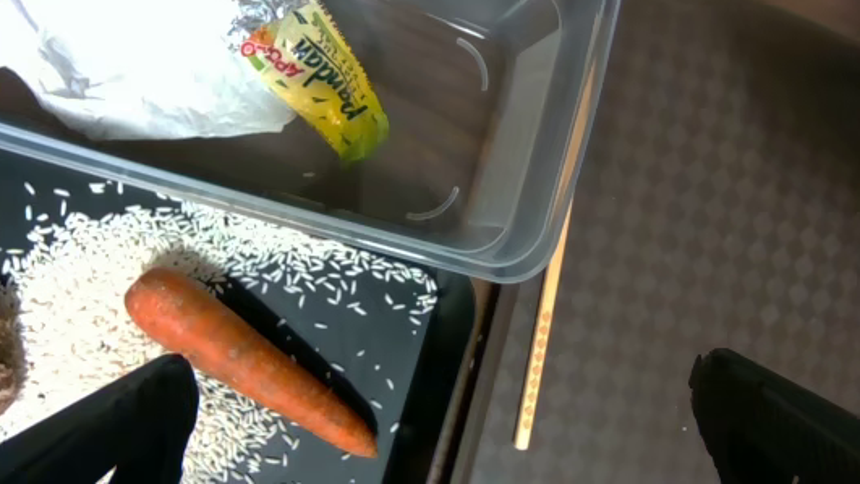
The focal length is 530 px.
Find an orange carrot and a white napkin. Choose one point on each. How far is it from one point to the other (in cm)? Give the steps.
Orange carrot: at (191, 324), depth ≈ 22.1 cm
White napkin: at (109, 39), depth ≈ 23.2 cm
Difference in the image plane ≈ 13.1 cm
Depth difference = 23.2 − 22.1 = 1.1 cm
Total distance = √(difference in the image plane² + depth difference²) = √(13.1² + 1.1²) = 13.1 cm
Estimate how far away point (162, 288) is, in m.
0.220
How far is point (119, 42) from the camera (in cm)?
23.2
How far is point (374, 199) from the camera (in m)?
0.270
